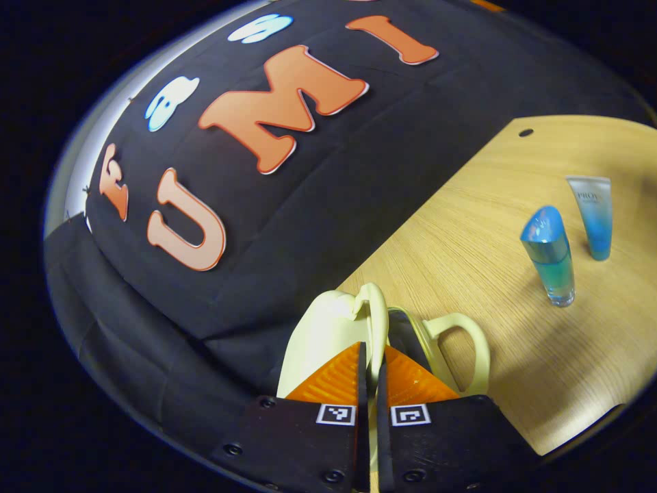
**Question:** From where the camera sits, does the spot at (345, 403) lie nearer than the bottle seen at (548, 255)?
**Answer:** yes

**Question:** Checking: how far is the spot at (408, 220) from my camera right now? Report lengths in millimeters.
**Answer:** It's roughly 640 mm from the lens.

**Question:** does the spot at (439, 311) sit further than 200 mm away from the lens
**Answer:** yes

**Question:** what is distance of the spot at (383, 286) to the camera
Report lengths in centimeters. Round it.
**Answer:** The depth is 53 cm.

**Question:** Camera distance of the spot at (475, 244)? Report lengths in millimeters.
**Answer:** The depth is 362 mm.

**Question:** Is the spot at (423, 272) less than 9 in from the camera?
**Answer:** no

